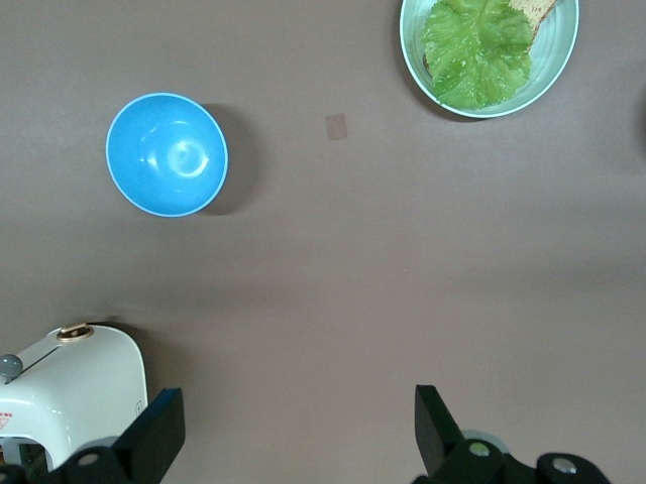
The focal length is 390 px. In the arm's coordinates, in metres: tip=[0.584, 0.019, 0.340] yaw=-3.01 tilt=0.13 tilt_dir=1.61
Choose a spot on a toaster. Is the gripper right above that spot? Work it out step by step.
Toaster: pixel (73, 392)
Going straight down, the gripper lands at: (321, 236)
Offset right in the picture ≈ -0.256 m
Offset up in the picture ≈ -0.134 m
Picture right, in the arm's axes = (cos(yaw), sin(yaw)) = (cos(-3.01), sin(-3.01)) = (-0.991, -0.131)
Picture up, in the arm's axes = (-sin(yaw), cos(yaw)) = (0.131, -0.991)
Move = offset right · picture right + offset up · picture up = -0.256 · (-0.991, -0.131) + (-0.134) · (0.131, -0.991) = (0.236, 0.166) m
Target = tip + move = (0.584, 0.019) + (0.236, 0.166) = (0.820, 0.185) m
Length of the move = √(0.236² + 0.166²) = 0.289 m
Lined up (within 0.02 m)? 0.289 ≥ 0.02, so no
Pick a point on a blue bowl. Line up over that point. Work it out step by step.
Blue bowl: pixel (167, 155)
Going straight down, the gripper lands at: (321, 236)
Offset right in the picture ≈ -0.184 m
Offset up in the picture ≈ 0.104 m
Picture right, in the arm's axes = (cos(yaw), sin(yaw)) = (cos(-3.01), sin(-3.01)) = (-0.991, -0.131)
Picture up, in the arm's axes = (-sin(yaw), cos(yaw)) = (0.131, -0.991)
Move = offset right · picture right + offset up · picture up = -0.184 · (-0.991, -0.131) + 0.104 · (0.131, -0.991) = (0.196, -0.079) m
Target = tip + move = (0.584, 0.019) + (0.196, -0.079) = (0.780, -0.060) m
Length of the move = √(0.196² + (-0.079)²) = 0.211 m
Lined up already (within 0.02 m)? 0.211 ≥ 0.02, so no
